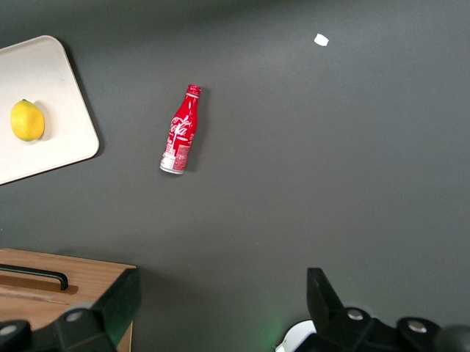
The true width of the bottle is 5.1cm.
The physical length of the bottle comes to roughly 18.1cm.
